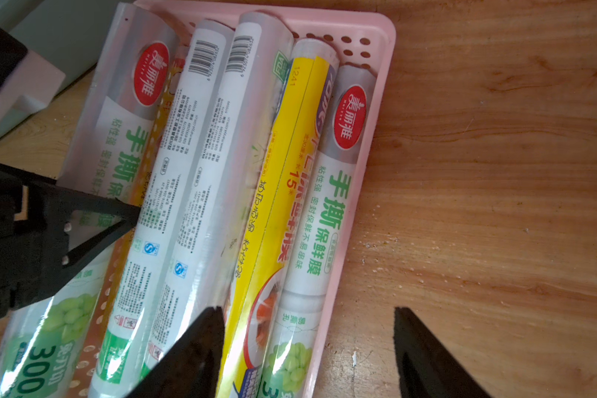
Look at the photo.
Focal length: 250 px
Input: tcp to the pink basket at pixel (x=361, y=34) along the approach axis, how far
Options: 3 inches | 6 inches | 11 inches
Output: 6 inches
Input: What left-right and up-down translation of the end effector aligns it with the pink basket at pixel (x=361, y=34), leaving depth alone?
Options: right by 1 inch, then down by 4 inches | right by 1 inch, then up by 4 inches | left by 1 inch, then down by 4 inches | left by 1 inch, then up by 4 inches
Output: right by 1 inch, then up by 4 inches
